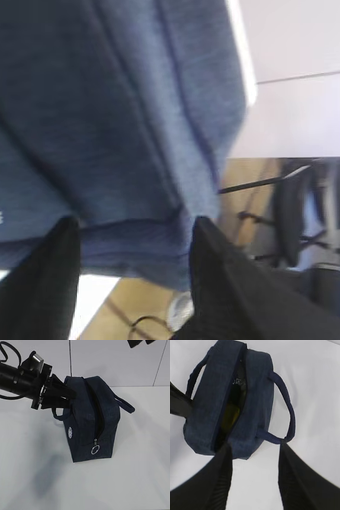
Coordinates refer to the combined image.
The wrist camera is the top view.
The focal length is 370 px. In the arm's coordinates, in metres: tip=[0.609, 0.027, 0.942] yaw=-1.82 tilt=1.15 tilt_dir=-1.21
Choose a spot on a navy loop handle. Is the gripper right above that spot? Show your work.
Navy loop handle: pixel (129, 241)
Spot straight below the gripper: (97, 252)
Error right in the image ≈ 0.005 m
Error up in the image ≈ 0.003 m
Image right, in the arm's axes = (cos(yaw), sin(yaw)) = (cos(-1.82), sin(-1.82)) = (-0.247, -0.969)
Image up, in the arm's axes = (-sin(yaw), cos(yaw)) = (0.969, -0.247)
Move = error right × image right + error up × image up = 0.005 × (-0.247, -0.969) + 0.003 × (0.969, -0.247) = (0.002, -0.006) m
Target = tip + move = (0.609, 0.027) + (0.002, -0.006) = (0.611, 0.021) m
Distance to move = √(0.002² + (-0.006)²) = 0.006 m
Lined up (within 0.02 m)? 0.006 < 0.02, so yes
